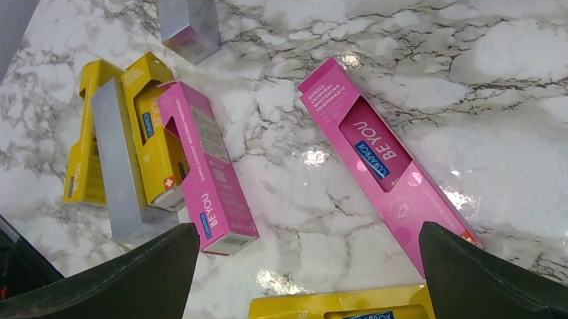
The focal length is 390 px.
Identify whether the yellow carton near (383, 318) is left or right of the gripper in the image.
=> The yellow carton near (383, 318)? right.
Identify whether the silver carton near (187, 15) is left or right of the gripper in the image.
=> The silver carton near (187, 15)? left.
Identify whether the pink carton near (405, 195) is left or right of the gripper in the image.
=> The pink carton near (405, 195)? right.
How far should I advance the hand so its fingertips are level with the pink carton near (405, 195) (cm)? No need to be exact.
=> The pink carton near (405, 195): 6 cm.
